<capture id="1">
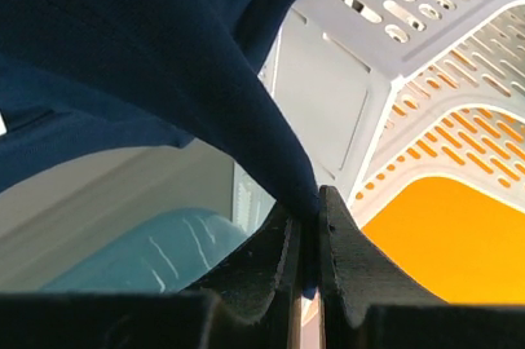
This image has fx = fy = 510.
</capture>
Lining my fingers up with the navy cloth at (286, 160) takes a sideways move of 0.6 centimeters to the left.
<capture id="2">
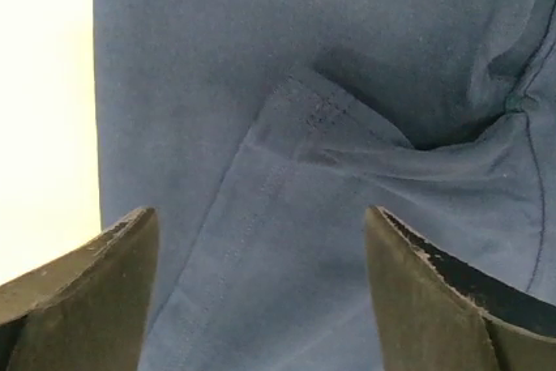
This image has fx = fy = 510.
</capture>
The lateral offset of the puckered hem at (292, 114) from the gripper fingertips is 1.1 centimeters to the right.
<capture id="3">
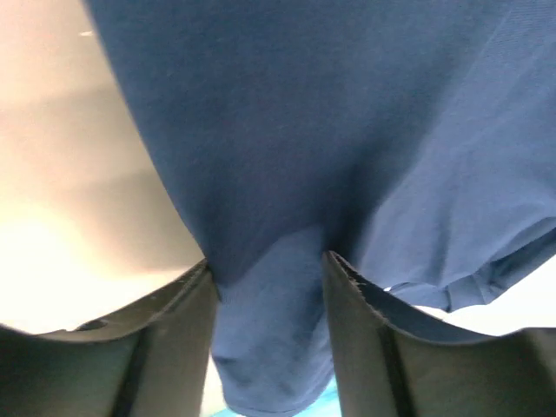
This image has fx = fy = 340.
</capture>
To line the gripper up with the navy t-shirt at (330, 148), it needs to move 2.1 centimeters to the right.
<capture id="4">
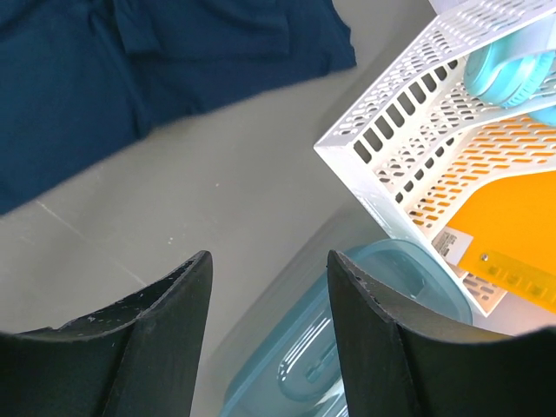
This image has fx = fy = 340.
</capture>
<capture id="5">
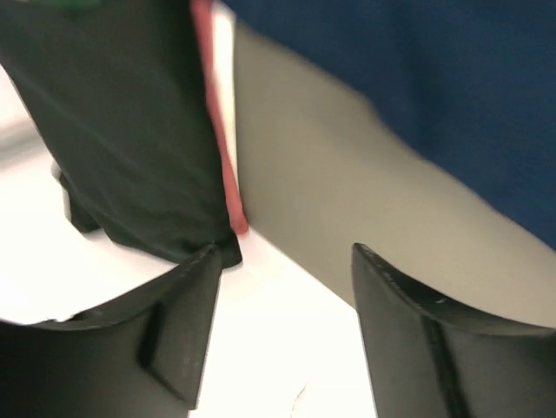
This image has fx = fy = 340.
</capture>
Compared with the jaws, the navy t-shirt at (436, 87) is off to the right.
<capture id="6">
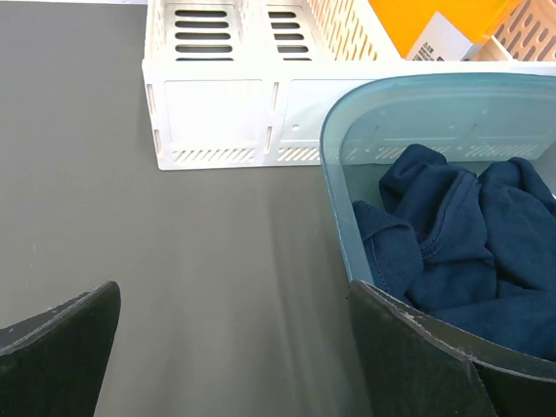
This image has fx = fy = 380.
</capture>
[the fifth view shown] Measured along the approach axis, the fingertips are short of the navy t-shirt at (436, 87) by 9.7 centimeters.
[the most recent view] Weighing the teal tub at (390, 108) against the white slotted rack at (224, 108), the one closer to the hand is the white slotted rack.
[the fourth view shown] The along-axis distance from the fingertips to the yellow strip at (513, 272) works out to 11.0 centimeters.
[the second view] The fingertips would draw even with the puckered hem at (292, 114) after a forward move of 4.8 centimeters.
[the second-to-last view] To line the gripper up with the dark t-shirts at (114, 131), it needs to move 13.0 centimeters to the left.
